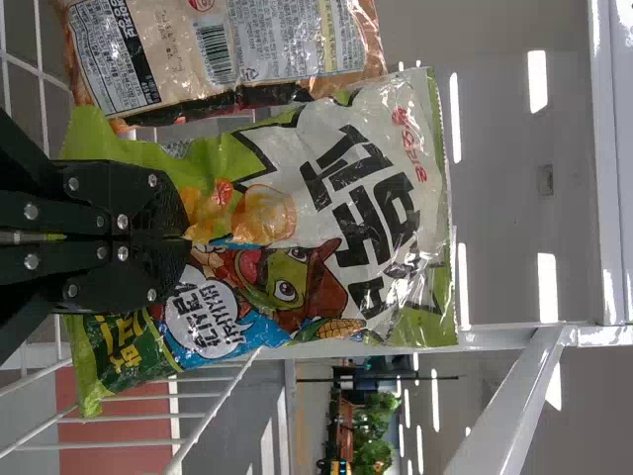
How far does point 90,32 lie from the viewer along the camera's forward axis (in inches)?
8.32

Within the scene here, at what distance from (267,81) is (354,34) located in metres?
0.064

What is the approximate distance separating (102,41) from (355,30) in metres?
0.149

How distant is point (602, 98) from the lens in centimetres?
27.2

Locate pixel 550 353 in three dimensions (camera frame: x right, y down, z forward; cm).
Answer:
(13.0, 6.7, 21.9)

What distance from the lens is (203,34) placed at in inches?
8.98

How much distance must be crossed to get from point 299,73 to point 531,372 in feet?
0.702

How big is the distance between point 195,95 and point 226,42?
0.121 feet

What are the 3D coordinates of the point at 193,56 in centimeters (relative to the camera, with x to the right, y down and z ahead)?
(-7.6, -10.6, 23.0)

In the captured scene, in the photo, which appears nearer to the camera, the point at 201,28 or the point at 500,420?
the point at 500,420

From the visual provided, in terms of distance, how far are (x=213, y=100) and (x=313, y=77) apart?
6.5 cm

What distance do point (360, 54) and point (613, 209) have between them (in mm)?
208

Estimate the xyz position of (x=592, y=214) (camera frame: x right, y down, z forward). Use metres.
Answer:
(0.195, -0.015, 0.277)

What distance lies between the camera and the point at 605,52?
27.2 cm

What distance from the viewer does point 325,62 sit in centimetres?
24.7

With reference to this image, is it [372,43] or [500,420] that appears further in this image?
[372,43]

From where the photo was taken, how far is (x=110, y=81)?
0.726 feet

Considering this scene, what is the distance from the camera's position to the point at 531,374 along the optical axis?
18.8 cm

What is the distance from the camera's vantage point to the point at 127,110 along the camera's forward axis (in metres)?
0.228

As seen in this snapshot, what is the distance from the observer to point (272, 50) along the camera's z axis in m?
0.235

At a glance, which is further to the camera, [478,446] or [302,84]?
[302,84]
